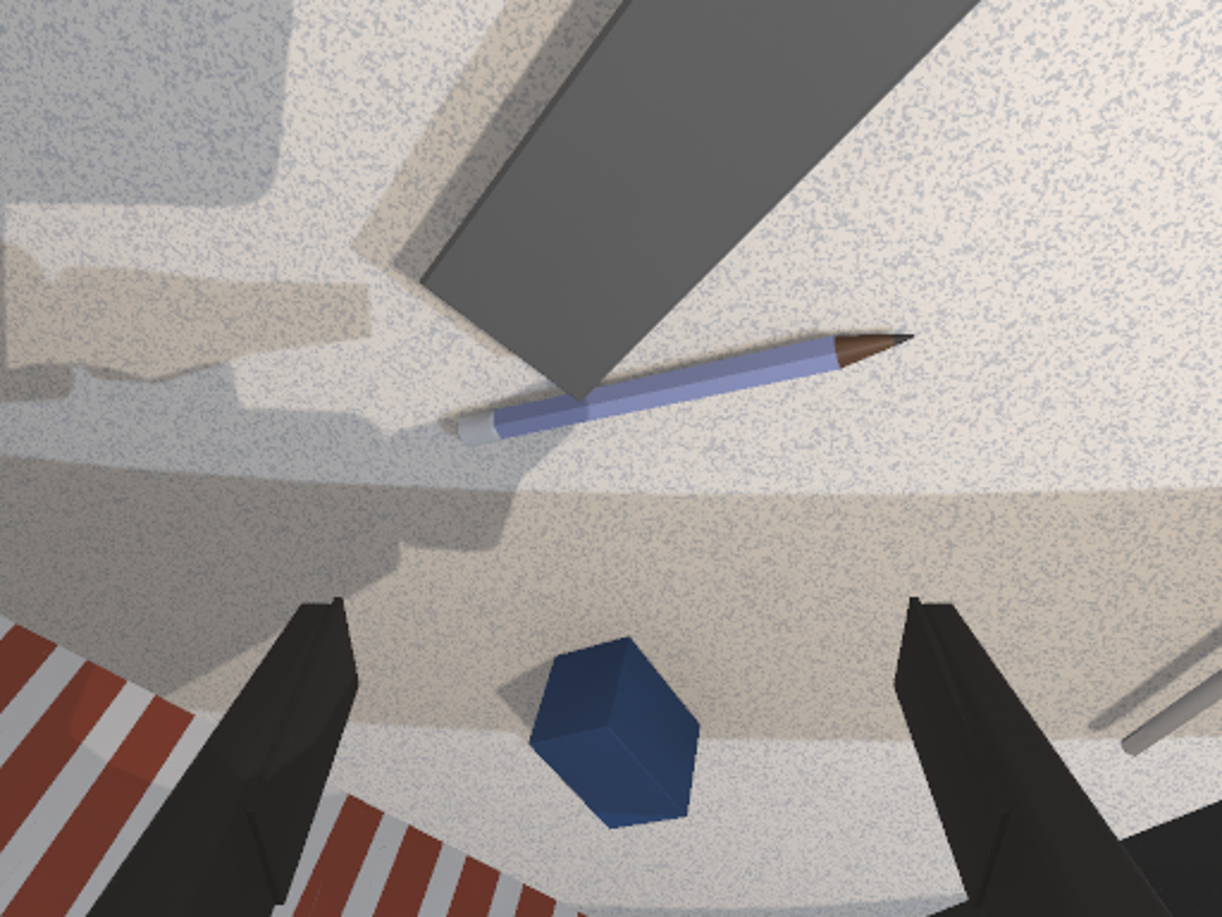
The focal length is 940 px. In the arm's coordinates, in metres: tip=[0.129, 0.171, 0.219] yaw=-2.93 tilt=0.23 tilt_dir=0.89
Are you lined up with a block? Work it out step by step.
Block: at (667, 165)
Spot straight below the gripper: (726, 214)
Error right in the picture ~ -0.010 m
Error up in the picture ~ 0.022 m
Picture right, in the arm's axes = (cos(yaw), sin(yaw)) = (cos(-2.93), sin(-2.93)) = (-0.978, -0.210)
Picture up, in the arm's axes = (-sin(yaw), cos(yaw)) = (0.210, -0.978)
Move = error right * picture right + error up * picture up = -0.010 * (-0.978, -0.210) + 0.022 * (0.210, -0.978) = (0.014, -0.019) m
Goal = tip + move = (0.129, 0.171) + (0.014, -0.019) = (0.143, 0.152) m
Length of the move = sqrt(0.014**2 + (-0.019)**2) = 0.024 m
Lined up (within 0.02 m)? 0.024 >= 0.02, so no
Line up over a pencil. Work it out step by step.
Pencil: at (674, 388)
Spot straight below the gripper: (726, 214)
Error right in the picture ~ -0.010 m
Error up in the picture ~ -0.042 m
Picture right, in the arm's axes = (cos(yaw), sin(yaw)) = (cos(-2.93), sin(-2.93)) = (-0.978, -0.210)
Picture up, in the arm's axes = (-sin(yaw), cos(yaw)) = (0.210, -0.978)
Move = error right * picture right + error up * picture up = -0.010 * (-0.978, -0.210) + (-0.042) * (0.210, -0.978) = (0.001, 0.043) m
Goal = tip + move = (0.129, 0.171) + (0.001, 0.043) = (0.130, 0.214) m
Length of the move = sqrt(0.001**2 + 0.043**2) = 0.043 m
Already lined up (within 0.02 m)? 0.043 >= 0.02, so no
